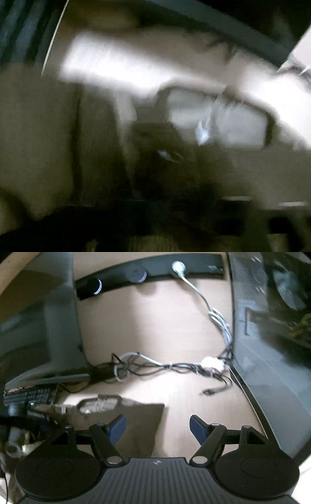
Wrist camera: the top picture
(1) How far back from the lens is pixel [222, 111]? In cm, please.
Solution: around 24.5 cm
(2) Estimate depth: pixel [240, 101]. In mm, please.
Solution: around 257 mm
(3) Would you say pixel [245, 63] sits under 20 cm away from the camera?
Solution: no
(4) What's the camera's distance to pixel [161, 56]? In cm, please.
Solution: around 27.6 cm
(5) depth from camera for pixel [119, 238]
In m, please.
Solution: around 0.073 m
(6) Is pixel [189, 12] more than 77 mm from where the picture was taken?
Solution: yes
